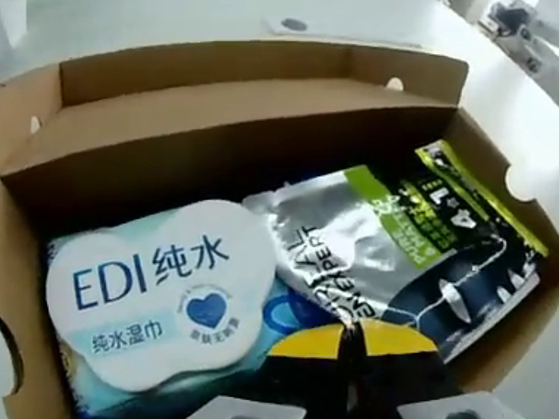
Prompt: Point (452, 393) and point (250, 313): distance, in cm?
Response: Straight line: 8.2 cm.

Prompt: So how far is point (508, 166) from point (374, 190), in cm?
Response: Straight line: 9.9 cm.

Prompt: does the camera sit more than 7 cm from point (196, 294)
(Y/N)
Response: Y

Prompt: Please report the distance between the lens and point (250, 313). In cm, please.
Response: Around 12.1 cm.

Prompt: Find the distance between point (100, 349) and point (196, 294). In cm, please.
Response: 5.0 cm or so.

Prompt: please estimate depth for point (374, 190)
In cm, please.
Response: Depth: 17.3 cm.

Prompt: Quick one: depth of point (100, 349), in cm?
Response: Somewhere near 10.2 cm.

